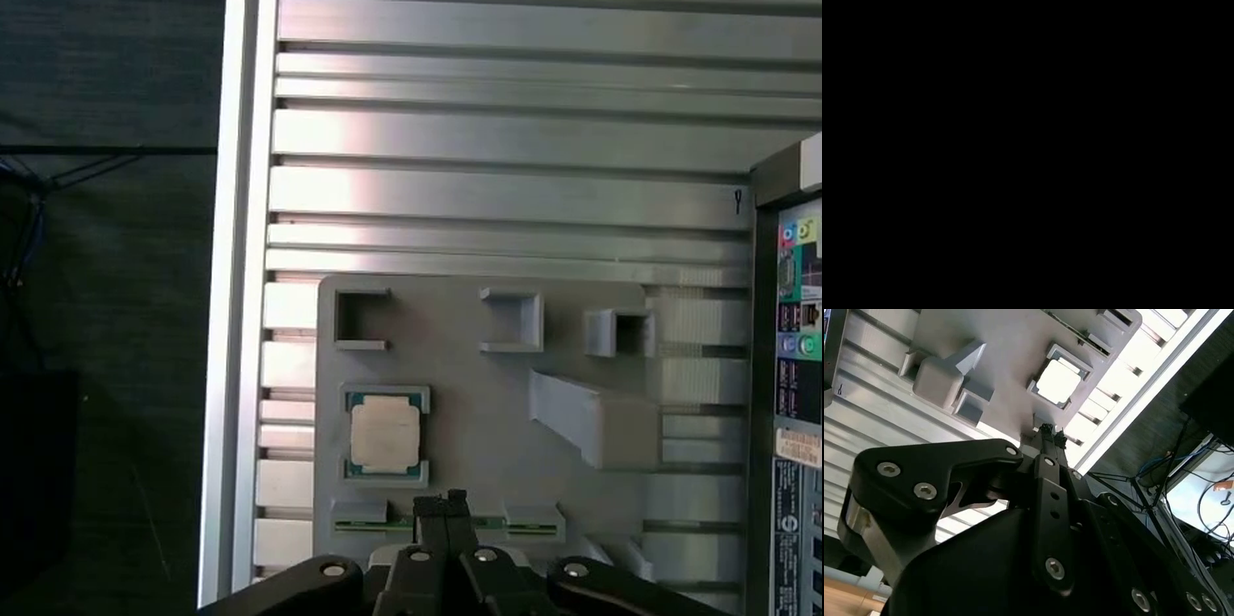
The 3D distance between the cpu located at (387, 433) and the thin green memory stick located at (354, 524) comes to 2.3 inches.
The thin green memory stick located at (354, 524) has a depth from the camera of 12.6 inches.
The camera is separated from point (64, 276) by 47.9 inches.
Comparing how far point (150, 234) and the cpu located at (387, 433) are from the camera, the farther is point (150, 234).
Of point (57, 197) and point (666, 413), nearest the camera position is point (666, 413).
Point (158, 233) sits 48.2 inches from the camera.
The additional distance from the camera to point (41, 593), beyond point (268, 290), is 32.1 inches.
